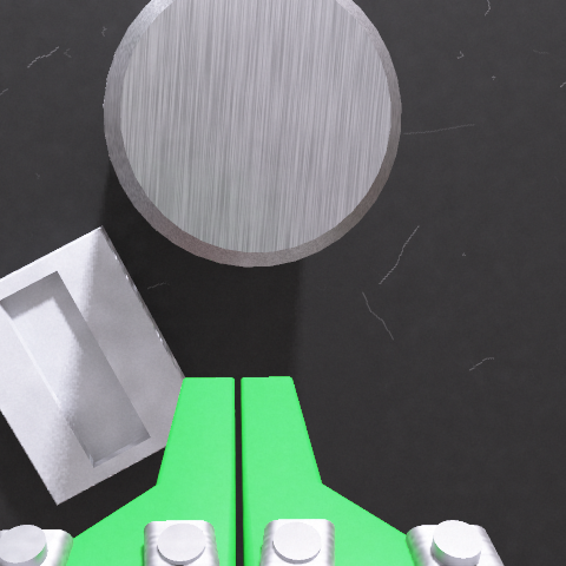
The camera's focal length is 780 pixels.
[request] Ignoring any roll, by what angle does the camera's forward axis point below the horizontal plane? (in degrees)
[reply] approx. 77°
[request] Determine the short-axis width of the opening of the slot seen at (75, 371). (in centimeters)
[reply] approx. 2.4 centimetres
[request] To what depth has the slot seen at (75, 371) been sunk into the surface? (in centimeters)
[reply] approx. 0.6 centimetres
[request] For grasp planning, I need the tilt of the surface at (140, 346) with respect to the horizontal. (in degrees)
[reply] approx. 0°
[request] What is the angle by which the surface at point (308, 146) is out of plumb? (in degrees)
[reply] approx. 90°
